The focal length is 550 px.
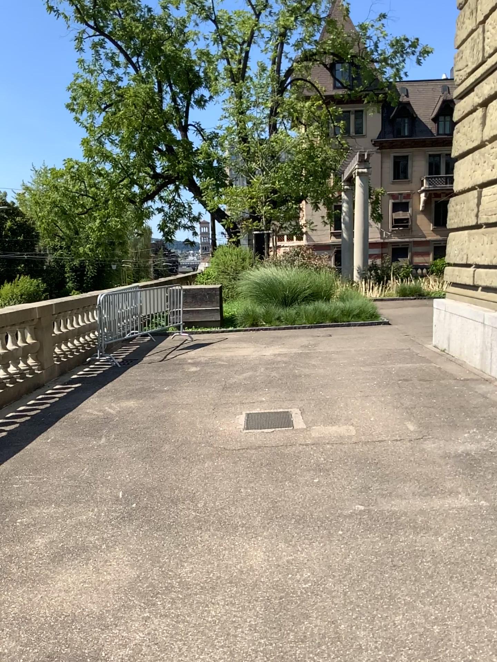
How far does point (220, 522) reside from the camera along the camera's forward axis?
10.5ft

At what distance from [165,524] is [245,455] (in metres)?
1.20

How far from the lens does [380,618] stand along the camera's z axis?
7.43 feet

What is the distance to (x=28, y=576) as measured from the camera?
2.74 metres

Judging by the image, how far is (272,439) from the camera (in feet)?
15.2

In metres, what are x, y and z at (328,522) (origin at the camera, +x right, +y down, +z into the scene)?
(0.46, 1.13, 3.12)

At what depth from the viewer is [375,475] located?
3711mm

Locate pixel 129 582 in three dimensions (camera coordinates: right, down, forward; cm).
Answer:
(-57, 125, 265)

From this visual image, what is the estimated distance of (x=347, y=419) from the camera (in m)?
4.95

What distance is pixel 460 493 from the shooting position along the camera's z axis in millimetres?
3330

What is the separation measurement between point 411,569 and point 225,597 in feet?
2.93

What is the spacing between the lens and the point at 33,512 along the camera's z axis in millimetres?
3424

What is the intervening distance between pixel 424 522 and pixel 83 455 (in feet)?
8.96

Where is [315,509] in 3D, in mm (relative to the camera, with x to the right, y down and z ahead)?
(409, 1112, 3283)

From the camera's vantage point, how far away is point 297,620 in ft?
7.46
